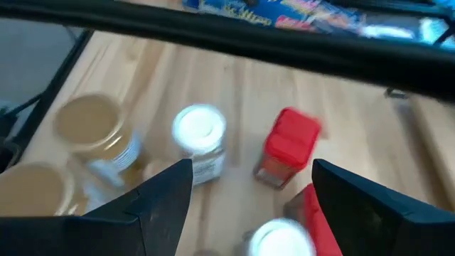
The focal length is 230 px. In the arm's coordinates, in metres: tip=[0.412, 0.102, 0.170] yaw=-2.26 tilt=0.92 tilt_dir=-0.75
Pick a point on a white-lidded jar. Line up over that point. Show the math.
White-lidded jar: at (200, 121)
Spot straight below the gripper: (229, 230)
Gap right in the picture ≈ -0.035 m
Gap up in the picture ≈ 0.074 m
Picture right, in the arm's axes = (cos(yaw), sin(yaw)) = (cos(-2.26), sin(-2.26)) = (-0.636, -0.772)
Picture up, in the arm's axes = (-sin(yaw), cos(yaw)) = (0.772, -0.636)
Move = gap right * picture right + gap up * picture up = -0.035 * (-0.636, -0.772) + 0.074 * (0.772, -0.636) = (0.079, -0.020) m
Goal = tip + move = (0.412, 0.102) + (0.079, -0.020) = (0.491, 0.082) m
Distance to move = sqrt(0.079^2 + (-0.020)^2) = 0.081 m
Lined up to begin with (within 0.02 m)? 0.081 >= 0.02, so no
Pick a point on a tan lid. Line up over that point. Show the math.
Tan lid: at (87, 121)
Spot straight below the gripper: (229, 230)
Gap right in the picture ≈ -0.128 m
Gap up in the picture ≈ 0.066 m
Picture right, in the arm's axes = (cos(yaw), sin(yaw)) = (cos(-2.26), sin(-2.26)) = (-0.636, -0.772)
Picture up, in the arm's axes = (-sin(yaw), cos(yaw)) = (0.772, -0.636)
Move = gap right * picture right + gap up * picture up = -0.128 * (-0.636, -0.772) + 0.066 * (0.772, -0.636) = (0.132, 0.057) m
Goal = tip + move = (0.412, 0.102) + (0.132, 0.057) = (0.544, 0.159) m
Distance to move = sqrt(0.132^2 + 0.057^2) = 0.144 m
Lined up to begin with (within 0.02 m)? 0.144 >= 0.02, so no
